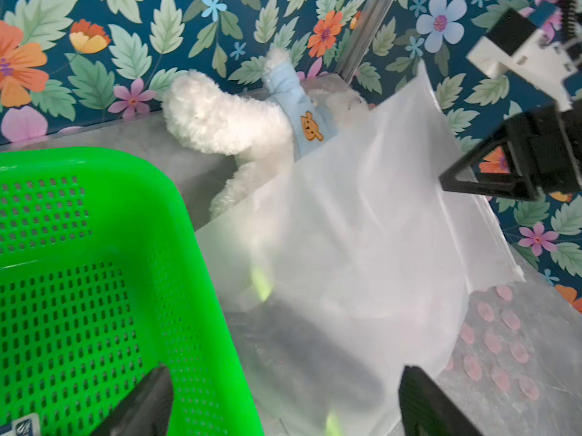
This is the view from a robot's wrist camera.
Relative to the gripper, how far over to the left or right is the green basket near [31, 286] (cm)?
22.4 cm left
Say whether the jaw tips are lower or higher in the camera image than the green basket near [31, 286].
lower
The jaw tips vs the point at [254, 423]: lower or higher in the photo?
higher
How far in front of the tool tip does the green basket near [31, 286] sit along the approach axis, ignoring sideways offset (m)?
roughly 0.154 m
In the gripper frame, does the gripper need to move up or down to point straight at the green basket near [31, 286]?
down
